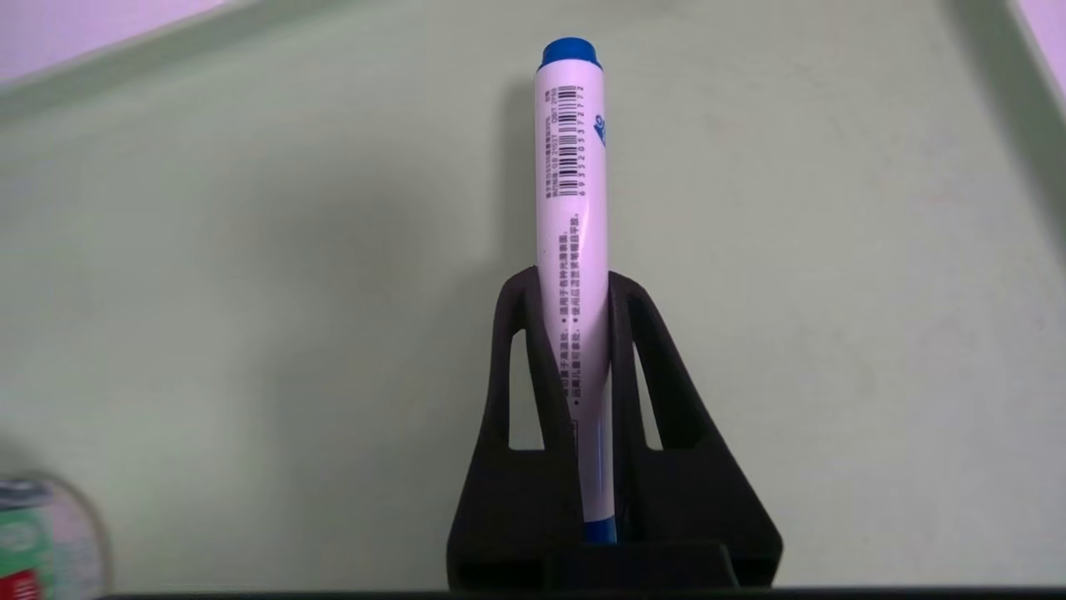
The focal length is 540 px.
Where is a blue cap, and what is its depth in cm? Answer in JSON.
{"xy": [564, 48], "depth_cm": 11.8}
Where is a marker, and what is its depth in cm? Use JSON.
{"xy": [568, 82], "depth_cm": 11.5}
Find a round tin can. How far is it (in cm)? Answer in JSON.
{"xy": [53, 557], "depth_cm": 13.8}
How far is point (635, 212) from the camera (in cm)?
15.5
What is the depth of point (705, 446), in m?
0.08
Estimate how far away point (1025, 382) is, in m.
0.14
